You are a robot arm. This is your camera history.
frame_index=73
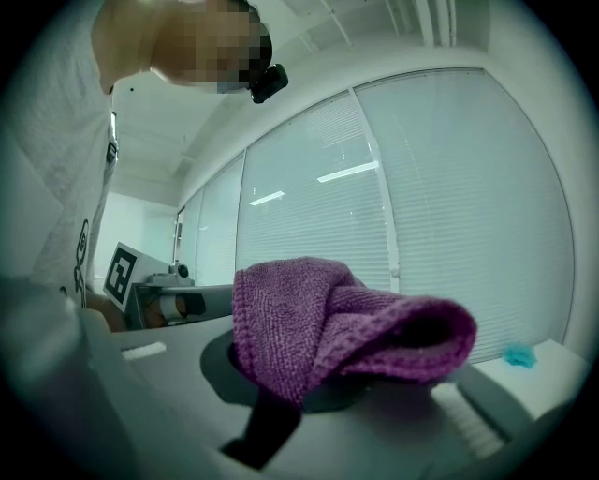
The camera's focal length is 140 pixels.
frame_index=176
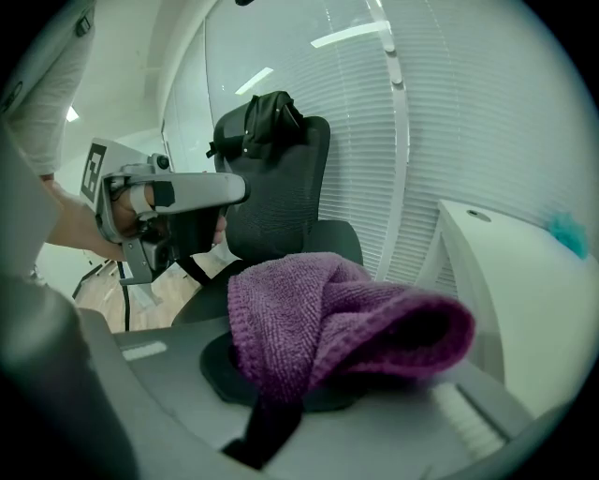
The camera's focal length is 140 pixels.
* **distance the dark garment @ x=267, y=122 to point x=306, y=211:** 12.9 inches
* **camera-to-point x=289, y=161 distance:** 18.6 inches
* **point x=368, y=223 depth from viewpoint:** 20.0 inches
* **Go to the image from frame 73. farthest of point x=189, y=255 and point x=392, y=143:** point x=189, y=255
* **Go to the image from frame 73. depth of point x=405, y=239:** 20.0 inches
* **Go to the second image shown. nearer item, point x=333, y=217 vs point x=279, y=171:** point x=279, y=171
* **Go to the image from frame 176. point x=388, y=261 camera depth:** 20.0 inches
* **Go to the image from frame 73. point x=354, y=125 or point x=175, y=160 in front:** point x=354, y=125
